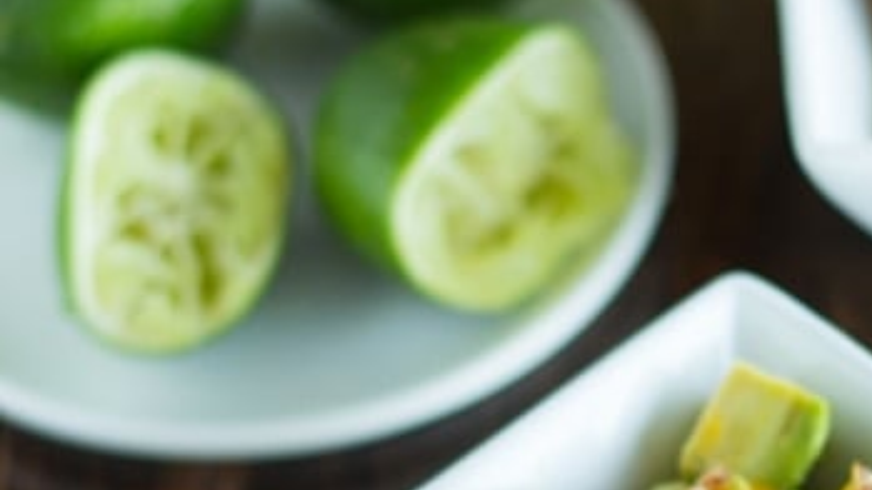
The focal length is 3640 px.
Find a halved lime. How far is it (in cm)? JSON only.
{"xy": [473, 156], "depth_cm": 59.2}
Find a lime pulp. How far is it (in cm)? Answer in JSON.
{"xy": [171, 201], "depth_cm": 59.6}
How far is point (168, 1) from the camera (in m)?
0.59
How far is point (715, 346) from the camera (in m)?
0.53
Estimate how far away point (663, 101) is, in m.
0.62
